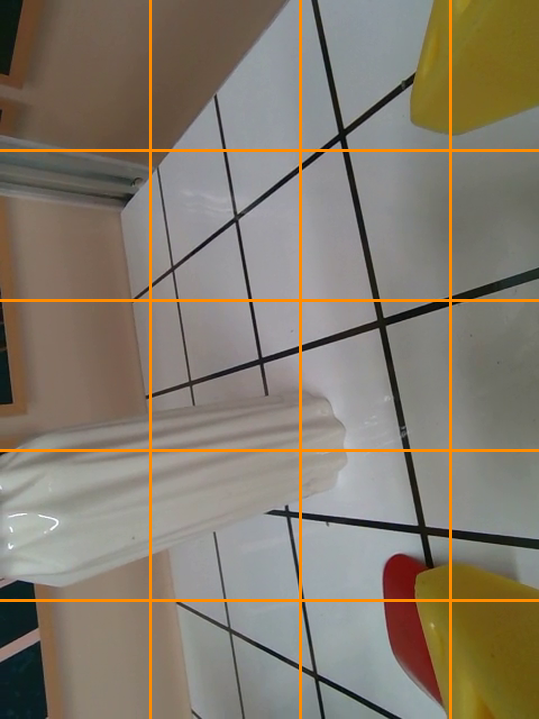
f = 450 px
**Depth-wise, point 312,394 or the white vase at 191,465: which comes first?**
The nearer one is the white vase at 191,465.

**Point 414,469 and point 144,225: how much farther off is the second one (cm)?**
21.6cm behind.

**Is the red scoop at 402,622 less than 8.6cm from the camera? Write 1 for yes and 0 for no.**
0

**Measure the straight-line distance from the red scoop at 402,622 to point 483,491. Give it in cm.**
~7.8cm

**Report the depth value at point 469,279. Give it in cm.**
Maybe 18.1cm.

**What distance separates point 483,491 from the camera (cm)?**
18.3cm from the camera.

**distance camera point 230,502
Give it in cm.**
Point 230,502 sits about 19.1cm away.

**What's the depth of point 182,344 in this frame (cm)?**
37.9cm or so.

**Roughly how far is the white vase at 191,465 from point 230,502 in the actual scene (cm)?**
Roughly 2.6cm in a straight line.

